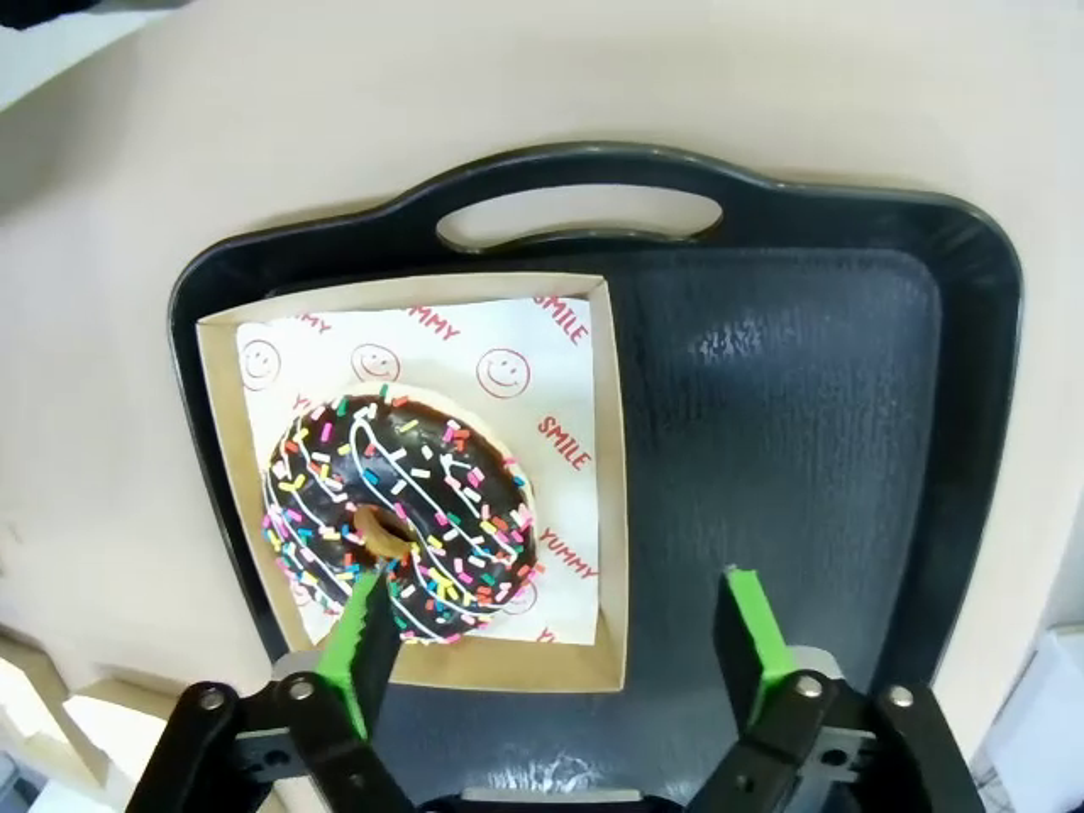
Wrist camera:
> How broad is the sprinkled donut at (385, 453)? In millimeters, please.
About 87 mm
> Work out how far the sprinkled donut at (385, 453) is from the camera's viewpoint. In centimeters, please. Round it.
About 18 cm
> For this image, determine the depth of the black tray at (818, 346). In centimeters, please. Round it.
About 19 cm
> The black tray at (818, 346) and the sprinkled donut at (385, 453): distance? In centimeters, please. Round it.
About 14 cm
